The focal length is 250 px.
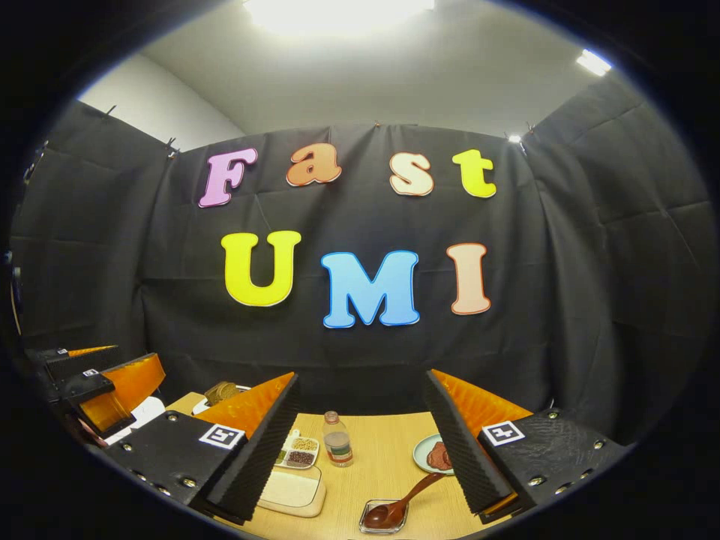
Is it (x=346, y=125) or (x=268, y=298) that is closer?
(x=268, y=298)

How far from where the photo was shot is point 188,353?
2.517 ft

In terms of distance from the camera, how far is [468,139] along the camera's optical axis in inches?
40.90

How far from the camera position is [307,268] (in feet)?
2.938

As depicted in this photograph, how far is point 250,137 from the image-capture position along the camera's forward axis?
3.009 ft

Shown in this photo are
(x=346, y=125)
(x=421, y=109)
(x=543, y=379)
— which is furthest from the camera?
(x=421, y=109)

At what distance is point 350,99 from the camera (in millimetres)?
1779

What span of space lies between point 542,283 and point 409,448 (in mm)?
892

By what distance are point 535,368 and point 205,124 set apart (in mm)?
3008

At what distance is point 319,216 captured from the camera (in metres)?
0.930

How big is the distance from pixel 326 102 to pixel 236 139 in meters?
1.469

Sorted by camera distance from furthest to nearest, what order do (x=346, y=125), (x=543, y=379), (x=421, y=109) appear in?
1. (x=421, y=109)
2. (x=346, y=125)
3. (x=543, y=379)

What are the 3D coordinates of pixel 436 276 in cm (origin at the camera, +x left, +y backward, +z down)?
(-29.2, -89.2, 2.7)

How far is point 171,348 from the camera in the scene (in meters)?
0.732

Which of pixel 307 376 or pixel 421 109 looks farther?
pixel 421 109

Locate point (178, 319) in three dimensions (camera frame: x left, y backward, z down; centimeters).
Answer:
(74.3, -76.8, 22.7)

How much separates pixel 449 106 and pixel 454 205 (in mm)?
1877

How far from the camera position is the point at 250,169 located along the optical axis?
92.2 cm

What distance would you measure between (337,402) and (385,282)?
1.869 feet

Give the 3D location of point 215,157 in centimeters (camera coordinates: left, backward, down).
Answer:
(66.0, -85.1, -58.6)

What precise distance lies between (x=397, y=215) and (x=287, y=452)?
1.007 metres

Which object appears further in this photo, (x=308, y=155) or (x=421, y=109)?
(x=421, y=109)

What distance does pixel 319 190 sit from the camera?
3.084ft
